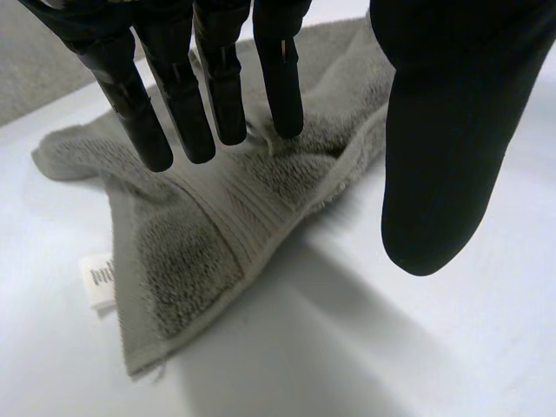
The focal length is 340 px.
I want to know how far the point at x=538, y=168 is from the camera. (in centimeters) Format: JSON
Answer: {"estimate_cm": 27.0}
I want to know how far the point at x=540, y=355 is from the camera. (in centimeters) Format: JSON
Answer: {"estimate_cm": 19.8}
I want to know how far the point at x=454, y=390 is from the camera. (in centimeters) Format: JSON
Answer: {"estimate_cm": 19.6}
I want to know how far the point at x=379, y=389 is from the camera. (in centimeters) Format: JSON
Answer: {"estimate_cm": 20.3}
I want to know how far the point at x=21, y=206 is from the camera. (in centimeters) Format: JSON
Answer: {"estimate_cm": 37.4}
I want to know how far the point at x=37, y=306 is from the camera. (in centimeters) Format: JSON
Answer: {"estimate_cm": 28.6}
